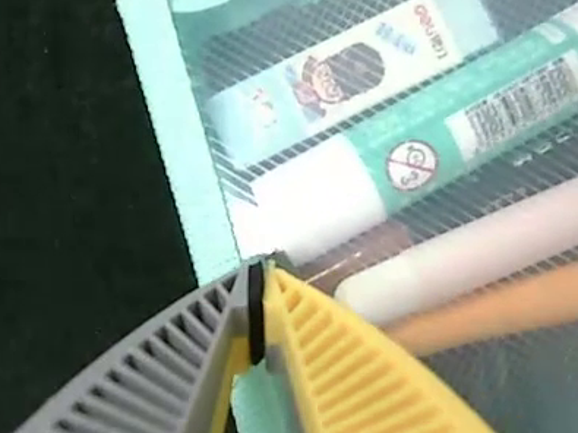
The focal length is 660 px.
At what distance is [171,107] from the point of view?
15.2 centimetres

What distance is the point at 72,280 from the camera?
193 millimetres

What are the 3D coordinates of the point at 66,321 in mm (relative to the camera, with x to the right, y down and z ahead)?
(-63, 30, 192)

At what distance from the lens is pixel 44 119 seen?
0.197 metres

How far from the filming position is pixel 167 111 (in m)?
0.152

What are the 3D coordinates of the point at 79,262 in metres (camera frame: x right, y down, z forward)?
(-0.060, 0.013, 0.193)

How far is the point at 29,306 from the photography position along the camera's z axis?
193 millimetres

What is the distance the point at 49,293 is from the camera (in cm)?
19.3

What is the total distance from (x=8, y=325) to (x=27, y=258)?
0.020 m

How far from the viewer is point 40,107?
19.8cm

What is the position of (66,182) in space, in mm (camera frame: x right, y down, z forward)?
(-65, -10, 195)

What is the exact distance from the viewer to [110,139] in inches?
7.71

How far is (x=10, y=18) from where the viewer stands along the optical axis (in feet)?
0.657
